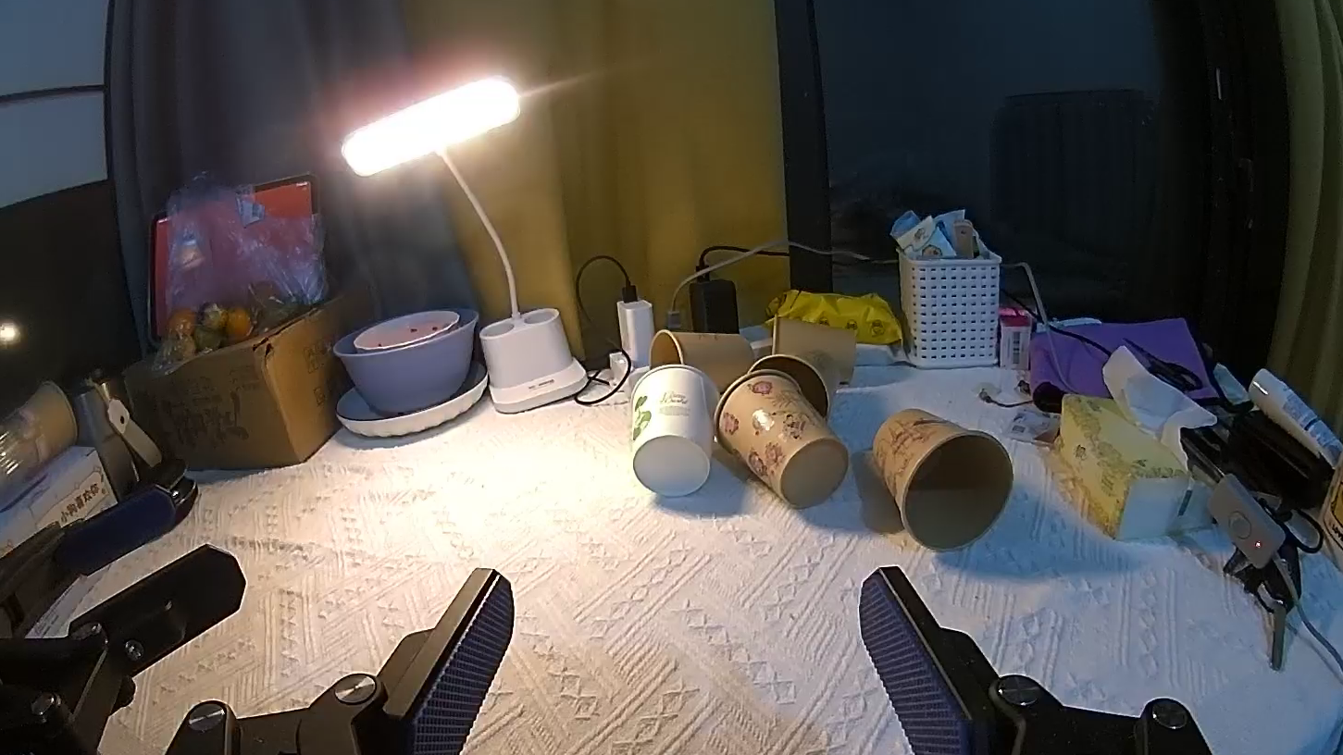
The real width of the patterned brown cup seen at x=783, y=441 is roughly 2 inches.
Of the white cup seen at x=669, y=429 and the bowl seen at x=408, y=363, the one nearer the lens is the white cup.
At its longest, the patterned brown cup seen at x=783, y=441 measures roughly 4 inches.
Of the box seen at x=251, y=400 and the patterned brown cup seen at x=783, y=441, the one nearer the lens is the patterned brown cup.
